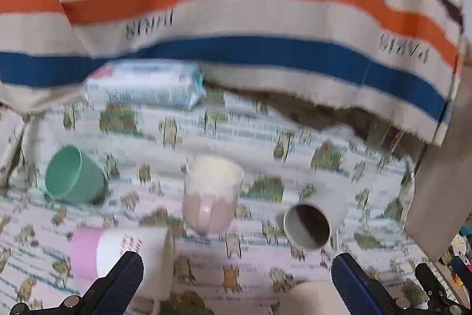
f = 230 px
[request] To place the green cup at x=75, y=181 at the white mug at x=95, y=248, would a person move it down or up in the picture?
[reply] down
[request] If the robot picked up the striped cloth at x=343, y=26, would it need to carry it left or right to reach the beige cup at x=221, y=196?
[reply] left
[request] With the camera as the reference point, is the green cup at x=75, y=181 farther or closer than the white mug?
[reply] farther
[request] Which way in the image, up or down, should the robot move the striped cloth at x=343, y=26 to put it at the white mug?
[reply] down
